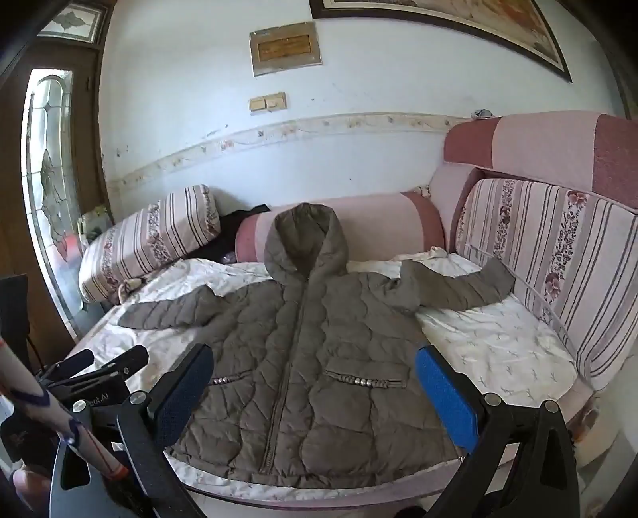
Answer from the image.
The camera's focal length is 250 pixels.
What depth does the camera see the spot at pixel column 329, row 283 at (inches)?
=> 27.7 in
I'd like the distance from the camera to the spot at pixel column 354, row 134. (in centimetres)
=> 97.1 cm
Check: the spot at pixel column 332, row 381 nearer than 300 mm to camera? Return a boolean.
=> false
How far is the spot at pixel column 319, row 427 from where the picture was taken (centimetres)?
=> 29.1 cm
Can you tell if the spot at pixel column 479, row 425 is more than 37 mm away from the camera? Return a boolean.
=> true
